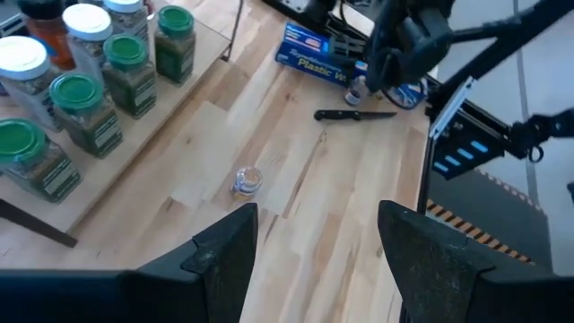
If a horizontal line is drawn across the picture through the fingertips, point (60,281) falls below it.
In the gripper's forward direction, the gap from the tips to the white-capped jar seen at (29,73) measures 0.197 m.
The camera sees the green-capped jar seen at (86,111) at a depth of 0.289 m.
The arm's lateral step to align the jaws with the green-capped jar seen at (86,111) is 0.214 m left.
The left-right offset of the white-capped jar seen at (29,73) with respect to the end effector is 0.264 m left.
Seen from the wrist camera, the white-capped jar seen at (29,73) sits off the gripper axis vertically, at 0.043 m up.
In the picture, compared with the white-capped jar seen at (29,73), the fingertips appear lower.
